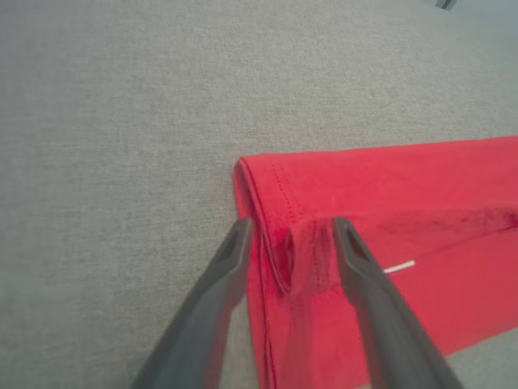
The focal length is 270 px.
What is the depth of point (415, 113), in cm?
22.5
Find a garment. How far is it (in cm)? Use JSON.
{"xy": [471, 211], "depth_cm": 17.7}
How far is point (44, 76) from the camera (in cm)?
15.0
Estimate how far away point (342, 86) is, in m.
0.214
